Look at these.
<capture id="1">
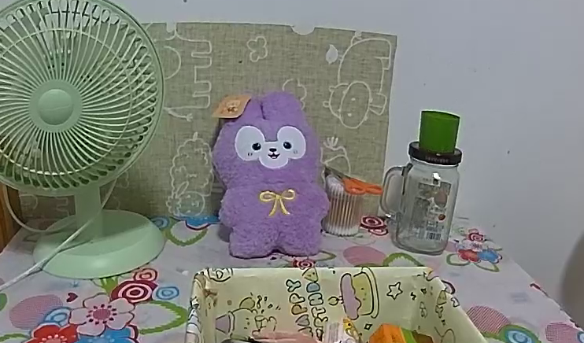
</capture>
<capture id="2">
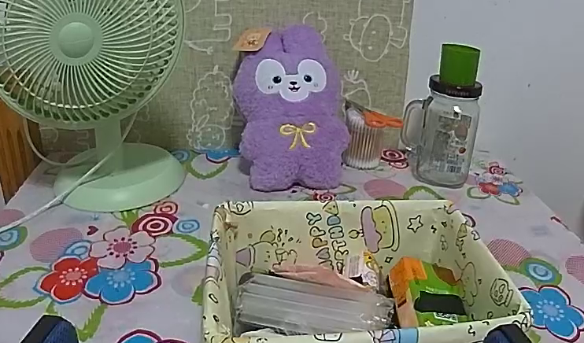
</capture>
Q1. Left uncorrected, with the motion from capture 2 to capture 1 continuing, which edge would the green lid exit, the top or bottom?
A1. bottom

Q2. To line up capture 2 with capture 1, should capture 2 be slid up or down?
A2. down

